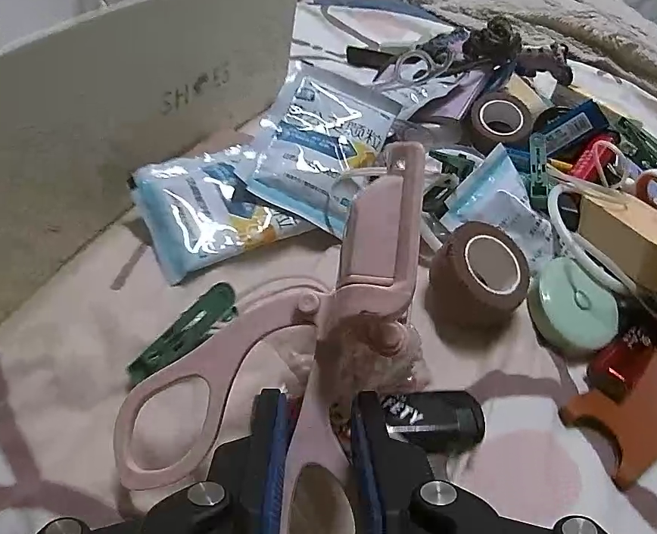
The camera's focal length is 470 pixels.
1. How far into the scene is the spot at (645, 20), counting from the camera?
0.507 metres
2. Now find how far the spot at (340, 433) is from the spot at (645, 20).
0.738 metres
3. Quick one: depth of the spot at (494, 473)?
0.146 metres
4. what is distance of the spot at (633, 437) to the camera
0.154 metres
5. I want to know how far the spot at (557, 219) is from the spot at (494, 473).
0.135 metres
